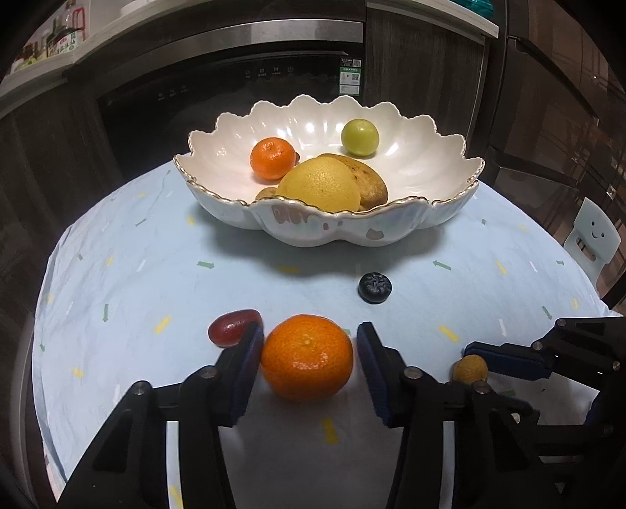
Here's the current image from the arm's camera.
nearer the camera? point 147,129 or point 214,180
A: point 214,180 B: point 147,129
A
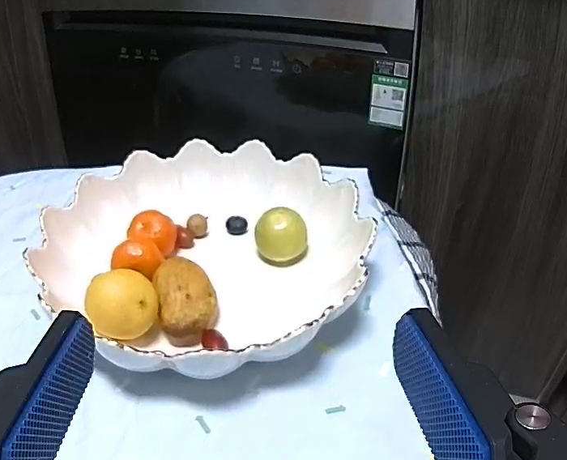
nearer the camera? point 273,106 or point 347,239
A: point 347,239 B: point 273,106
A
